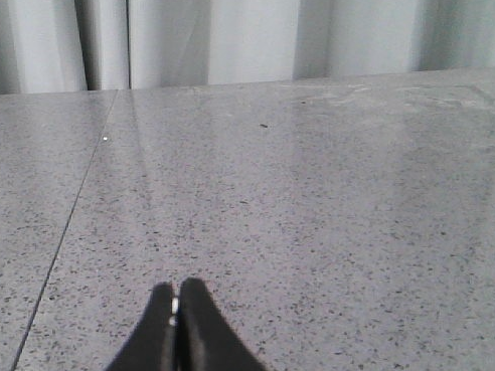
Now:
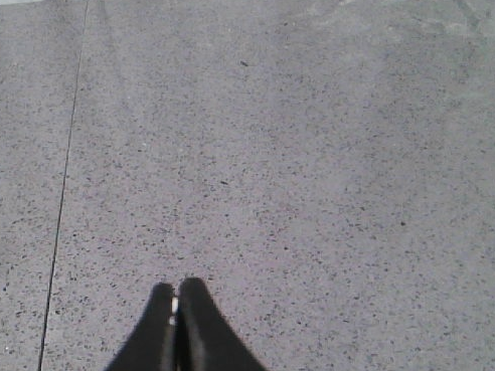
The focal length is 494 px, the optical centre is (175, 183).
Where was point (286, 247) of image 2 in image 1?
[313, 250]
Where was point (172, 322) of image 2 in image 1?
on the gripper
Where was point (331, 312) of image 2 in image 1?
[369, 303]
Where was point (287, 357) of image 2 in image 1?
[319, 342]
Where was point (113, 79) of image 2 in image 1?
[134, 135]
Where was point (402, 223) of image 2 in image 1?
[443, 233]
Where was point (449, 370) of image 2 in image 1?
out of view
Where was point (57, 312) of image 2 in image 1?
[52, 298]
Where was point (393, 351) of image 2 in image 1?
[450, 339]
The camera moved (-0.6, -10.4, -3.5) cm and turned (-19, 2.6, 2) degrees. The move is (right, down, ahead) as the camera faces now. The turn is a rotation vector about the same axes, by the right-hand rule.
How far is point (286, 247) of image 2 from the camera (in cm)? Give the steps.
In image 1: (313, 250)
Lens distortion: small
Corrected for the turn = (313, 250) rotated by (19, -2.6, -2) degrees = (290, 80)
Disparity in y = 80 - 247 = -167 px
Pixels from centre = 80 - 183 = -103 px
Depth = (focal length · move down - pixels from centre · move ahead) / disparity = (494 · (-10.4) - (-103) · (-3.5)) / (-167) = (-5137.6 - 360.5) / (-167) = -5498.1 / (-167) = 32.9 cm
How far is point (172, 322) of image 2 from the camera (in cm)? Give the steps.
In image 1: it moves with the camera, so can't triangulate
Estimated depth ≈ 9.2 cm
